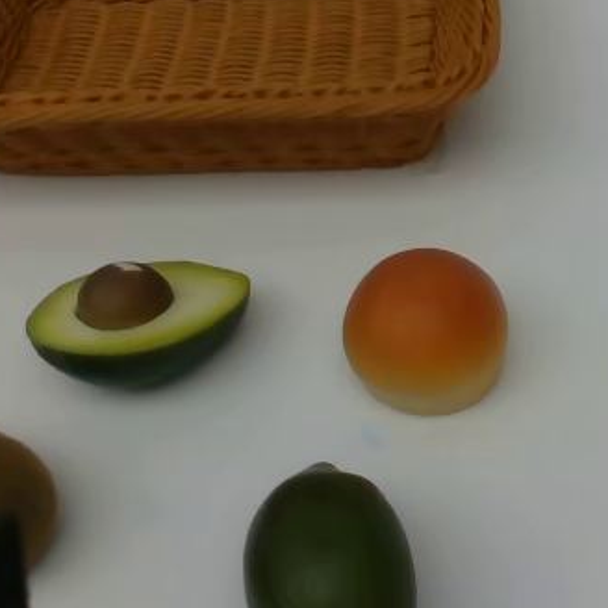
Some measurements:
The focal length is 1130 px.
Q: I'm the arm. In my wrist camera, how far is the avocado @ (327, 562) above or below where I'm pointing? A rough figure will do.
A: 6 in down
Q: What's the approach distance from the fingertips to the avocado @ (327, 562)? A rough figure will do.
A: about 8 in
